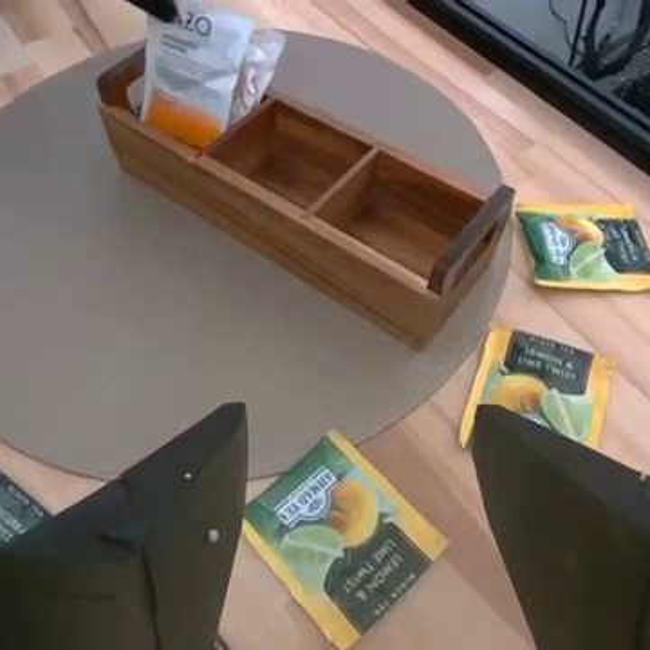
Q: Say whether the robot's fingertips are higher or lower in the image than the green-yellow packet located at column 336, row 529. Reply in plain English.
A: In the image, the robot's fingertips appear higher than the green-yellow packet located at column 336, row 529.
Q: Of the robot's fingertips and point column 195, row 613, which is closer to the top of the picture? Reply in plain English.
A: The robot's fingertips are closer to the top edge than point column 195, row 613.
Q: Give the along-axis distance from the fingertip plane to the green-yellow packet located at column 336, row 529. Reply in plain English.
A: I'd say 12.2cm.
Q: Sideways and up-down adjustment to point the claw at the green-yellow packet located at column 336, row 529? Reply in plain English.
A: Go 0.0cm to the left and 12.3cm down.
